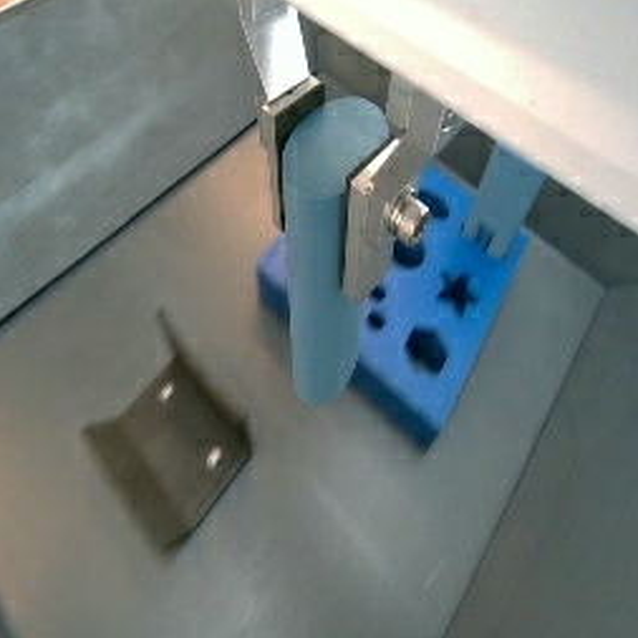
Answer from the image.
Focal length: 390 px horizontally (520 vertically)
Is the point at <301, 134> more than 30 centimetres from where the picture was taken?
No
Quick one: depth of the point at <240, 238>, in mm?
506 millimetres
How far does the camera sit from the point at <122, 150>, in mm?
495 millimetres
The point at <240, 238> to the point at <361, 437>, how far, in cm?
24.4 centimetres
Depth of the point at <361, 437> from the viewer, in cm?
40.9 centimetres
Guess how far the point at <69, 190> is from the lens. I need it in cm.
46.4 centimetres
